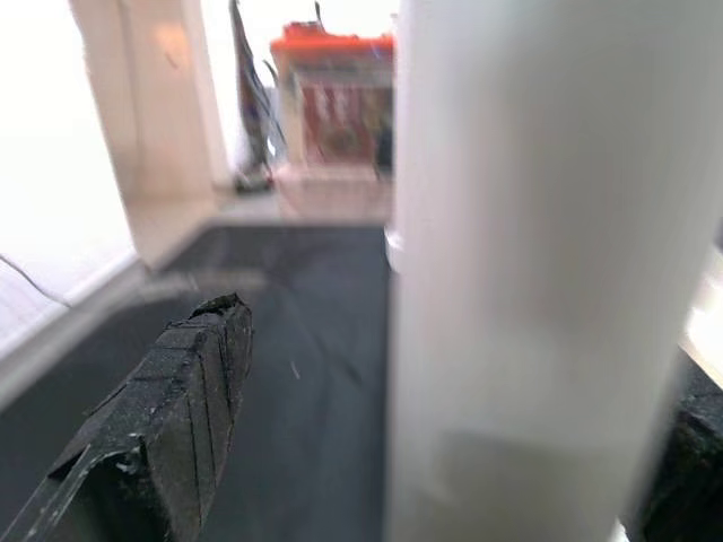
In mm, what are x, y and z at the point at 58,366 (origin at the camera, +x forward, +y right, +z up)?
(411, -273, -90)

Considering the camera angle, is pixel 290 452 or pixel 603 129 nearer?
pixel 603 129

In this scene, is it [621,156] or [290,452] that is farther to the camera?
[290,452]

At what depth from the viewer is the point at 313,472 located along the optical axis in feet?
0.984

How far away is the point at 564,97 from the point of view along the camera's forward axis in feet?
0.134

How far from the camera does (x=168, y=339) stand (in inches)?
3.11

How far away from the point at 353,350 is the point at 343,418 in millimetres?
83

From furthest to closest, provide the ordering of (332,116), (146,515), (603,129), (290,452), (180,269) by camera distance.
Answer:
(332,116) → (180,269) → (290,452) → (146,515) → (603,129)

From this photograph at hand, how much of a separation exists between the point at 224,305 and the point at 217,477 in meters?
0.032

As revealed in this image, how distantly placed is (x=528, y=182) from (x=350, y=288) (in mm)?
479

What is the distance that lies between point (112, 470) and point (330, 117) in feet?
3.439

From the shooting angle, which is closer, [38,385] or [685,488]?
[685,488]

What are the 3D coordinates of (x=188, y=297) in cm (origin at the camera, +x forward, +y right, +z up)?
(51.5, -19.5, -3.5)

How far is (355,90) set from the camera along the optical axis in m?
1.005

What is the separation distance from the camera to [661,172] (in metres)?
0.041

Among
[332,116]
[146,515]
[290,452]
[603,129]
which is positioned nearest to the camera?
[603,129]

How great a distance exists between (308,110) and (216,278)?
0.607 meters

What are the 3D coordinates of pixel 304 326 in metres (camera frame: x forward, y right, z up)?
(0.454, -0.056, -0.060)

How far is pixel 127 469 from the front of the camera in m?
0.058

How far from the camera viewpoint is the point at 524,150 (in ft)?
0.141

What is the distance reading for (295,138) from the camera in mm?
1083

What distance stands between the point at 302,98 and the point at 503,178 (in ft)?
3.479

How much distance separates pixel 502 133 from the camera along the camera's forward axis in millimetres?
43
